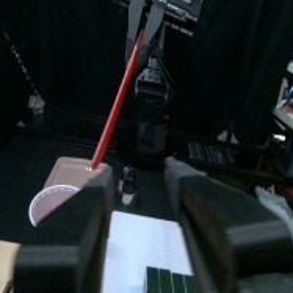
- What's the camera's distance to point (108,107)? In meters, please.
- Approx. 0.976 m
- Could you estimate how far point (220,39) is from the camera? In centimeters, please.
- Approx. 89.7 cm
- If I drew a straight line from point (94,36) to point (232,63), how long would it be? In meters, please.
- Approx. 0.527 m
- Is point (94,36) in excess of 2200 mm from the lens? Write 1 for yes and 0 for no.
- 0
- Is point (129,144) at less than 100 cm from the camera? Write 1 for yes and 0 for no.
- 1
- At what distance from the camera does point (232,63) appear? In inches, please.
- Approx. 36.4 in
